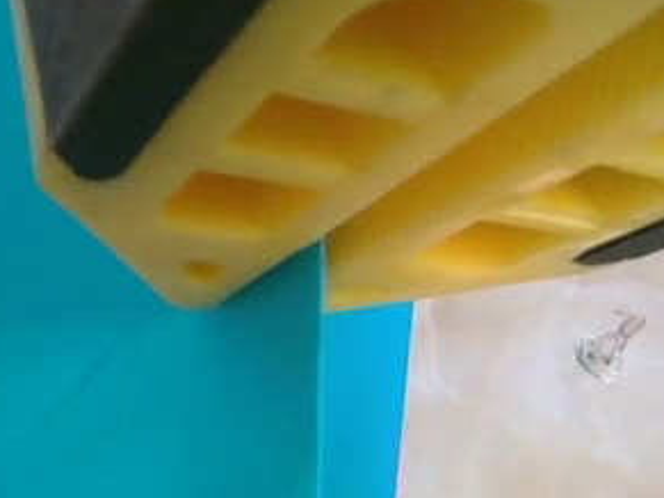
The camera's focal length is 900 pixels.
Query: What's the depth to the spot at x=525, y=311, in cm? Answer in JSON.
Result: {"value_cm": 15.3}
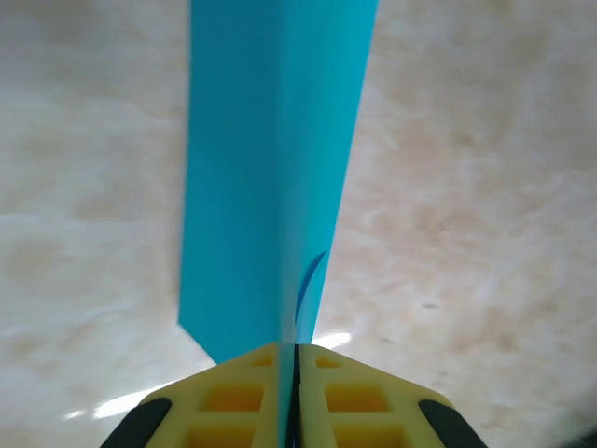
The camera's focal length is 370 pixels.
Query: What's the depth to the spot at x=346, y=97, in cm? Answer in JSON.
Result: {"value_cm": 27.8}
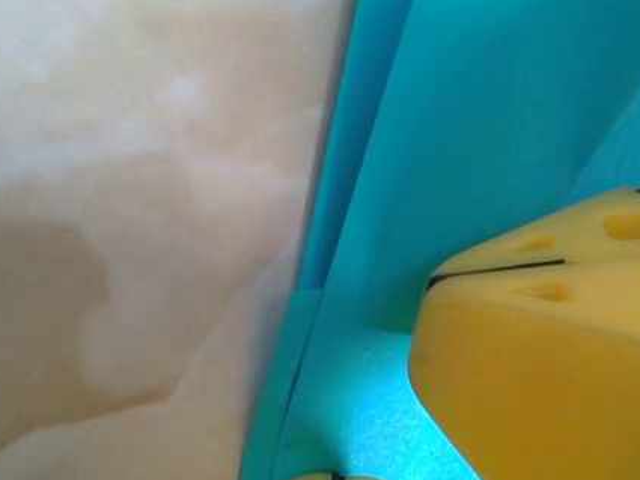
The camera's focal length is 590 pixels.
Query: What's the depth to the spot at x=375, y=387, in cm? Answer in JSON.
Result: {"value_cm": 9.1}
